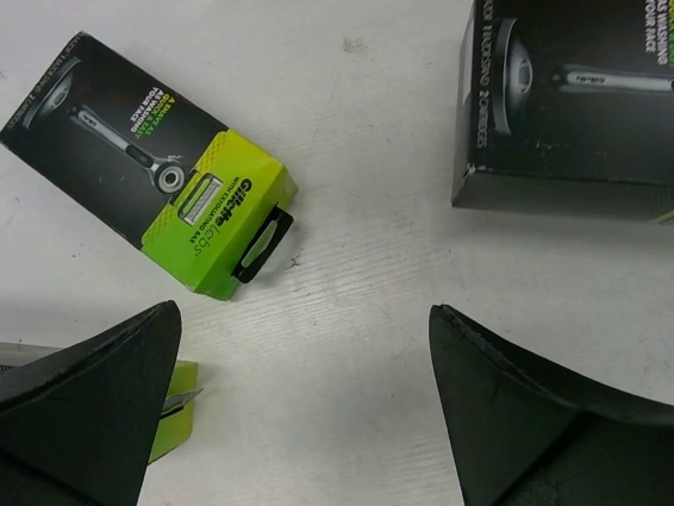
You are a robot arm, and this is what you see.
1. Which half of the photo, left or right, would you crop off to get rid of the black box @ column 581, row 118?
right
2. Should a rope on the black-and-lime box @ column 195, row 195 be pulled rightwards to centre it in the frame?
yes
